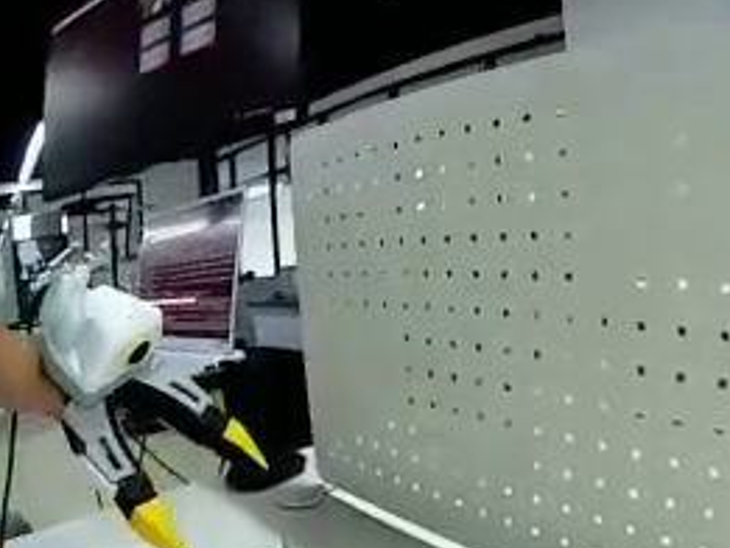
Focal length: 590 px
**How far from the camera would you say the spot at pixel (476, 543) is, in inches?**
16.7 in

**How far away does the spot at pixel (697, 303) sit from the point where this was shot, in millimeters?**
279 mm

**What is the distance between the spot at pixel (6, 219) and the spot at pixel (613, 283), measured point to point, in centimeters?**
594.4 cm

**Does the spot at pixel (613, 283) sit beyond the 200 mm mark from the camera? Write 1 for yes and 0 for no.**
1

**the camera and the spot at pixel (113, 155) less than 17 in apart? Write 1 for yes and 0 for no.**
0

